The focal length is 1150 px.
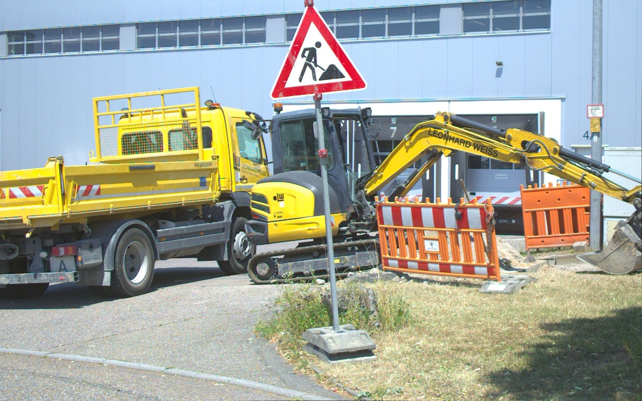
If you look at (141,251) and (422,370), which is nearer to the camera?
(422,370)

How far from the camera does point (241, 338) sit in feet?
37.8

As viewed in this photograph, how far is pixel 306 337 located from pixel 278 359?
1.03ft

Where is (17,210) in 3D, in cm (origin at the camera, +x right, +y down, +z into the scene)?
(-390, 18, 1483)

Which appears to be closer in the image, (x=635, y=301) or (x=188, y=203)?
(x=635, y=301)

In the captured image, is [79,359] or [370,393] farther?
[79,359]

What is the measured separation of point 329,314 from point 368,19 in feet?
120

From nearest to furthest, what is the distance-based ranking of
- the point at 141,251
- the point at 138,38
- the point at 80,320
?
1. the point at 80,320
2. the point at 141,251
3. the point at 138,38

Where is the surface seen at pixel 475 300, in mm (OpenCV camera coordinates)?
(1773, 1171, 12931)

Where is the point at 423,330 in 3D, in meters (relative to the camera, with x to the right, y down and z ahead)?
(0.96, 1.22, 10.53)

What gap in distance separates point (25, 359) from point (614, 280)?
22.2ft

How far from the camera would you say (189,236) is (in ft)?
55.9

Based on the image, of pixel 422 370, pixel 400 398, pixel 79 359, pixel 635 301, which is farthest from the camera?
pixel 635 301

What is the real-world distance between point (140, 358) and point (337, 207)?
5.66 metres

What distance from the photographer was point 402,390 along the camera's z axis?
809 centimetres

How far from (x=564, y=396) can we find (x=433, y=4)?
36.8 metres

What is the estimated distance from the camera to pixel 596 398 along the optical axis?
737 centimetres

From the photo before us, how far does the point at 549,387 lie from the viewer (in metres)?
7.79

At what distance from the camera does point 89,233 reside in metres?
16.0

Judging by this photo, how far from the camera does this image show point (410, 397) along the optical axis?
26.1ft

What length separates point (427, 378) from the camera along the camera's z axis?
8.47 metres

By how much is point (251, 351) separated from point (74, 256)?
5015mm

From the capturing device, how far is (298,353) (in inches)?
397
